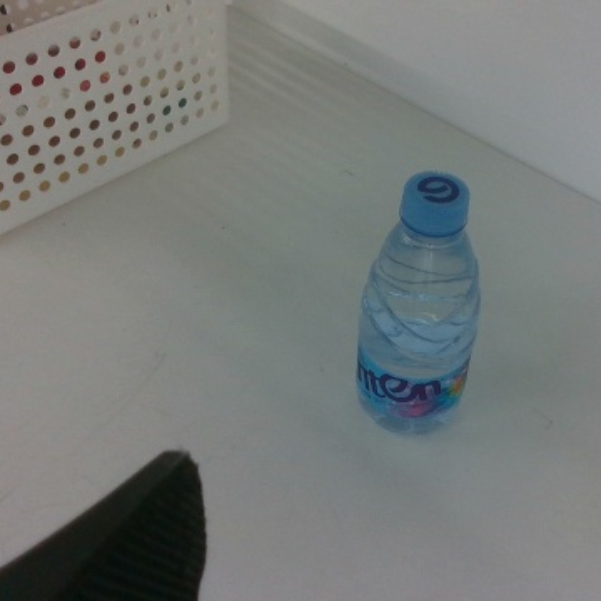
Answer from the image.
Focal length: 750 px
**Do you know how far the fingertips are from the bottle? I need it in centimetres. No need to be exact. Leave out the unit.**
24

